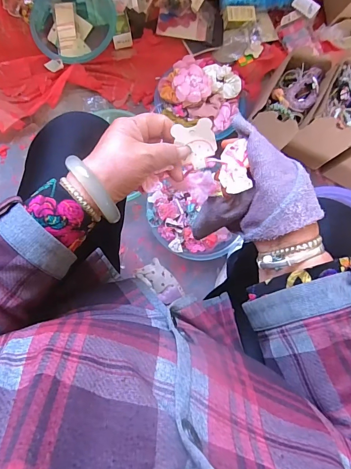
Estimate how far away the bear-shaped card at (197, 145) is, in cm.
32.6
